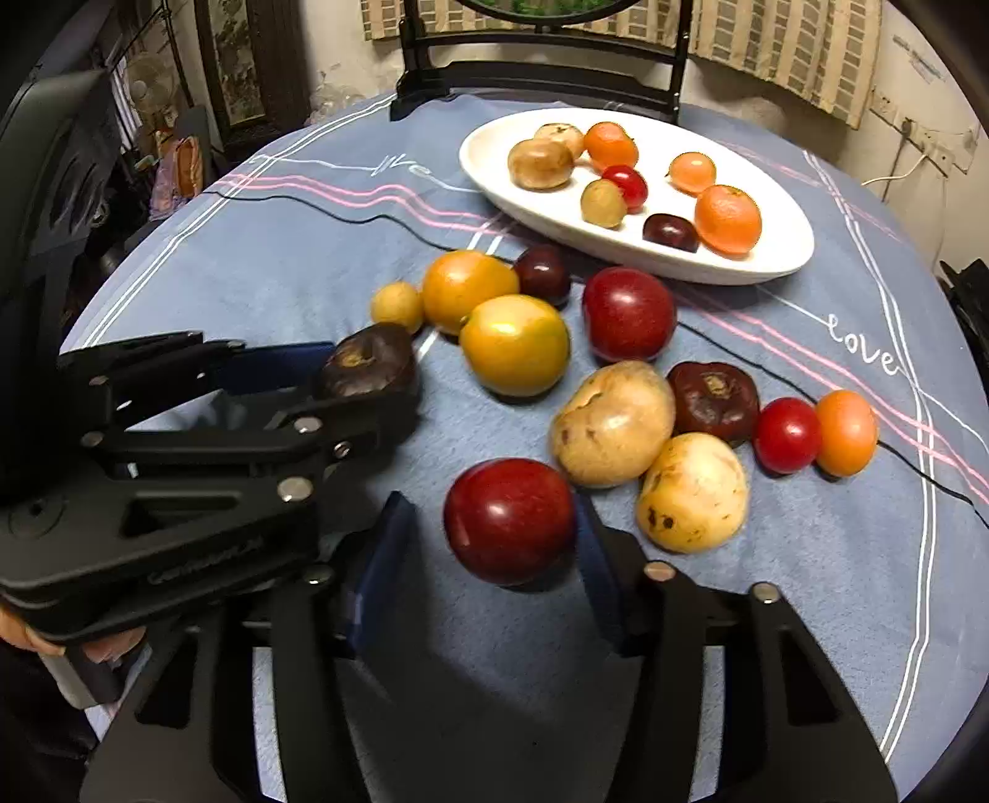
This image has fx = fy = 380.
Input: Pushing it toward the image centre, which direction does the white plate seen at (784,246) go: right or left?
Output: Left.
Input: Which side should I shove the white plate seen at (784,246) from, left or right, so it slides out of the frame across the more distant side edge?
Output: Right.
